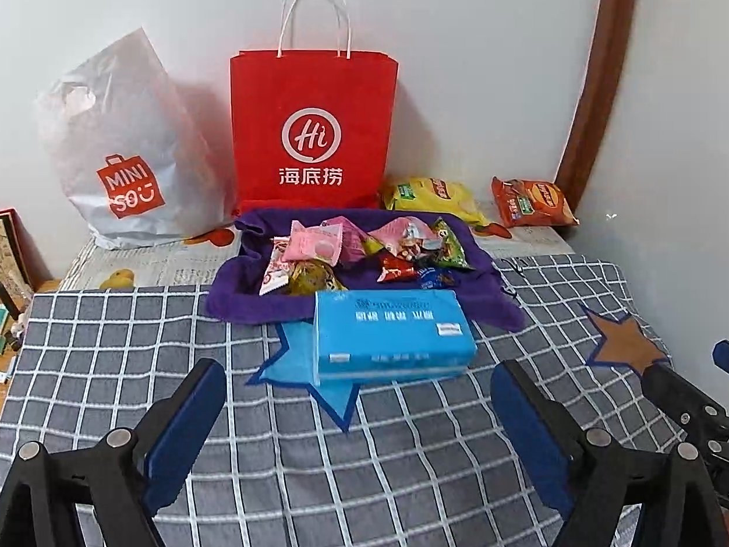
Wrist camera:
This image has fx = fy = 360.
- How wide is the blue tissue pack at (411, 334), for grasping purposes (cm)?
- 9.3 cm
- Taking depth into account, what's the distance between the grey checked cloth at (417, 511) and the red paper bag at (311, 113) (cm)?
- 48.4 cm
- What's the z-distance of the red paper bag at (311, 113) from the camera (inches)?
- 18.3 in
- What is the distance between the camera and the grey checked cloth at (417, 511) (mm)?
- 245 mm
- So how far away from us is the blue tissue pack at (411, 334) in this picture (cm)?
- 33.7 cm
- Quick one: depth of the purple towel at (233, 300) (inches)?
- 15.1 in
